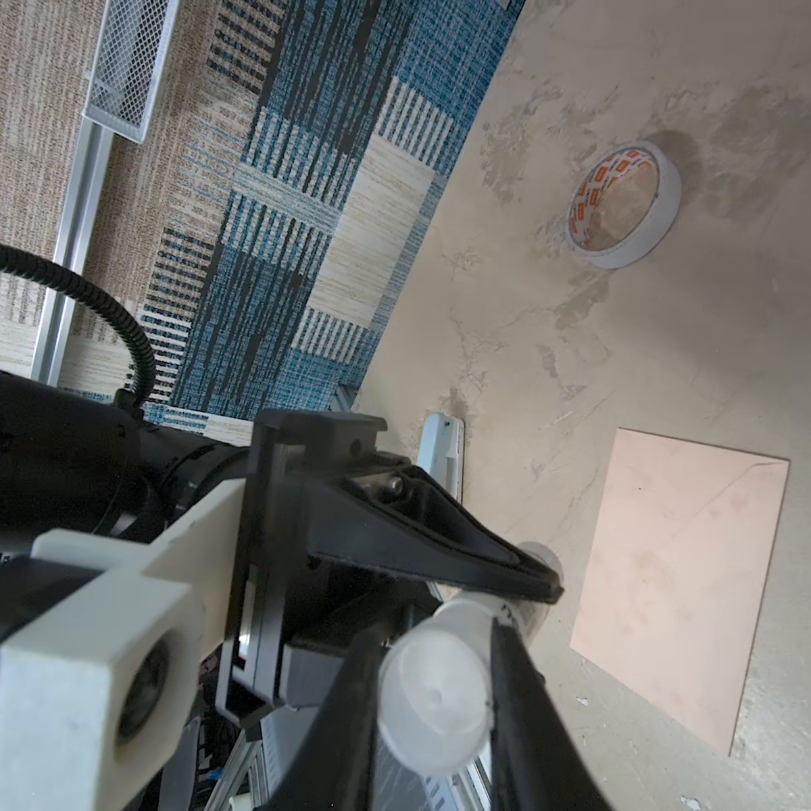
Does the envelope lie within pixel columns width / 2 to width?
Yes.

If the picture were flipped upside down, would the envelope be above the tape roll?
Yes.

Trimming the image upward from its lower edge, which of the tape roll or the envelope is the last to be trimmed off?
The tape roll.

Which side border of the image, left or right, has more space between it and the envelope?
Left.

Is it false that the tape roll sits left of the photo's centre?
Yes.

